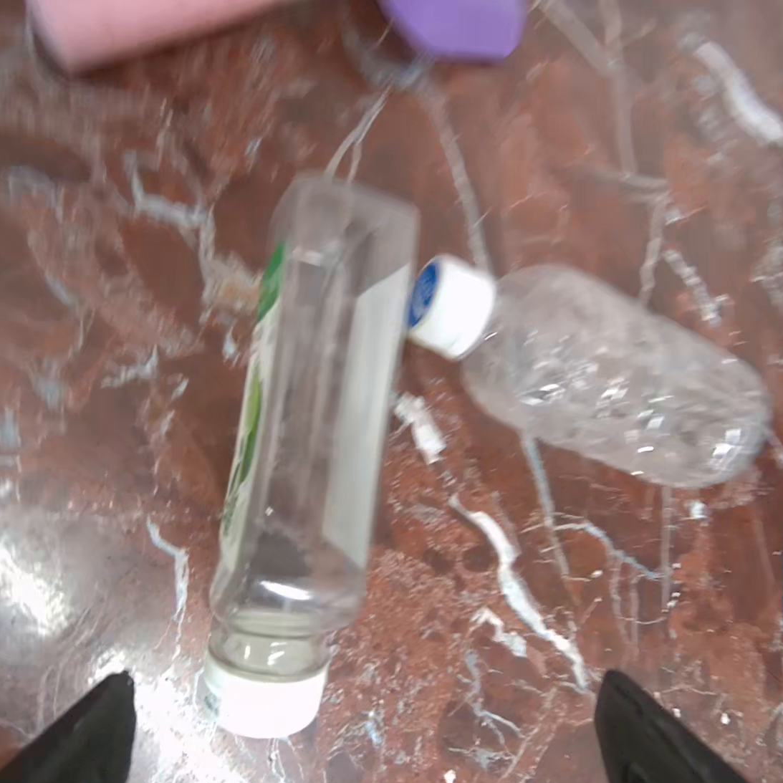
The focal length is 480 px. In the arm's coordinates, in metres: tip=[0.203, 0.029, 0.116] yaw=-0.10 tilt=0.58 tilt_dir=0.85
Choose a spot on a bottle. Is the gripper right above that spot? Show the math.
Bottle: at (296, 526)
Spot straight below the gripper: (305, 612)
Gap right in the image ≈ -0.003 m
Gap up in the image ≈ 0.024 m
Image right, in the arm's axes = (cos(yaw), sin(yaw)) = (cos(-0.10), sin(-0.10)) = (0.995, -0.100)
Image up, in the arm's axes = (-sin(yaw), cos(yaw)) = (0.100, 0.995)
Move = gap right · image right + gap up · image up = -0.003 · (0.995, -0.100) + 0.024 · (0.100, 0.995) = (-0.001, 0.024) m
Goal = tip + move = (0.203, 0.029) + (-0.001, 0.024) = (0.202, 0.053) m
Length of the move = √((-0.001)² + 0.024²) = 0.024 m
Lined up (within 0.02 m)? 0.024 ≥ 0.02, so no
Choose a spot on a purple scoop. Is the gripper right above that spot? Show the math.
Purple scoop: at (449, 28)
Spot straight below the gripper: (305, 612)
Gap right in the image ≈ 0.071 m
Gap up in the image ≈ 0.204 m
Image right, in the arm's axes = (cos(yaw), sin(yaw)) = (cos(-0.10), sin(-0.10)) = (0.995, -0.100)
Image up, in the arm's axes = (-sin(yaw), cos(yaw)) = (0.100, 0.995)
Move = gap right · image right + gap up · image up = 0.071 · (0.995, -0.100) + 0.204 · (0.100, 0.995) = (0.091, 0.196) m
Goal = tip + move = (0.203, 0.029) + (0.091, 0.196) = (0.294, 0.225) m
Length of the move = √(0.091² + 0.196²) = 0.216 m
Lined up (within 0.02 m)? 0.216 ≥ 0.02, so no
